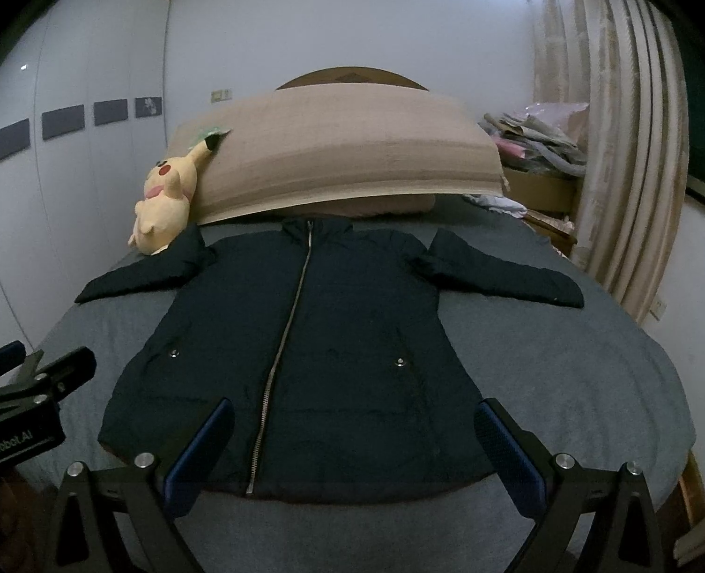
Going straight from the dark jacket located at (x=295, y=340) to the surface at (x=141, y=414) covers 24.4 centimeters.
Between the bed located at (x=558, y=359) and the surface at (x=440, y=445), the one lying at greater depth is the bed located at (x=558, y=359).
The bed located at (x=558, y=359) and the surface at (x=541, y=457) sit about 39.7 centimeters from each other.
The distance from the camera to the dark jacket located at (x=295, y=340) is 39.5 centimeters.
